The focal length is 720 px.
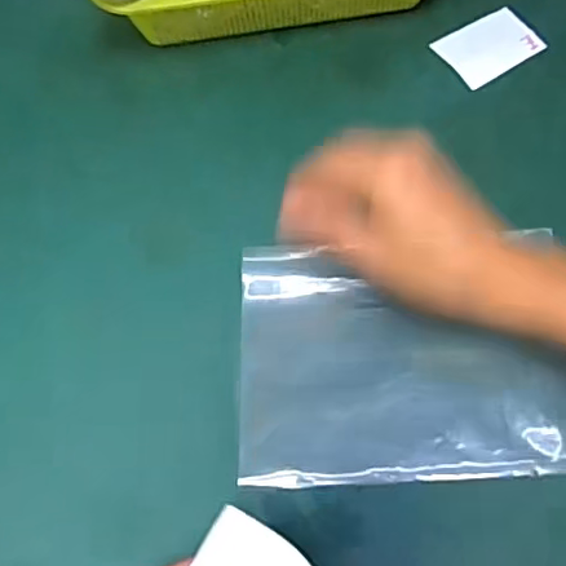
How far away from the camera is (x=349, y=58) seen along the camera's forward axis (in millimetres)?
518

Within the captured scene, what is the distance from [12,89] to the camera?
0.55 m

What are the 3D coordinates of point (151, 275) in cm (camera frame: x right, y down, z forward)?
(-8.4, -0.7, 47.5)

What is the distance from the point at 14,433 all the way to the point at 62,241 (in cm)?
12.4

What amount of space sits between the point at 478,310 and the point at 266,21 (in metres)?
0.31

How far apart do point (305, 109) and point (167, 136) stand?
99 millimetres

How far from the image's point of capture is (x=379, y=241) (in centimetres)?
33.6

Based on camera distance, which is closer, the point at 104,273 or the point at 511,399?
the point at 511,399

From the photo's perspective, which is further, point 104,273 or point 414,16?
point 414,16

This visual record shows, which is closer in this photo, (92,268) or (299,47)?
(92,268)

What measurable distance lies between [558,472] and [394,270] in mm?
163

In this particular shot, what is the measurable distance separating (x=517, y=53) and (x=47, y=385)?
15.92 inches

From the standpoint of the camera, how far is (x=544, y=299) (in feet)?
1.05

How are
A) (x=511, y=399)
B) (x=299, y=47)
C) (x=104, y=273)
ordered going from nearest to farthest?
(x=511, y=399) < (x=104, y=273) < (x=299, y=47)

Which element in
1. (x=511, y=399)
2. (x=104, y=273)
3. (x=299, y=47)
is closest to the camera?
(x=511, y=399)

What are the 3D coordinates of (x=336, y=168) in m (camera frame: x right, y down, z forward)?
(0.026, -0.056, 0.338)

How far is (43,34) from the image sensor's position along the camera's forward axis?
57.3 centimetres

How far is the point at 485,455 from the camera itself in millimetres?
414

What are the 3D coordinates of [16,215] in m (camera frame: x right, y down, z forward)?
(-0.180, -0.049, 0.501)

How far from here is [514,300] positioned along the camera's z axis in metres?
0.32

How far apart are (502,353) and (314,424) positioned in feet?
0.39

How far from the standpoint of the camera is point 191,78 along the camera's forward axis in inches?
20.73

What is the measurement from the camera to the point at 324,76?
511 millimetres
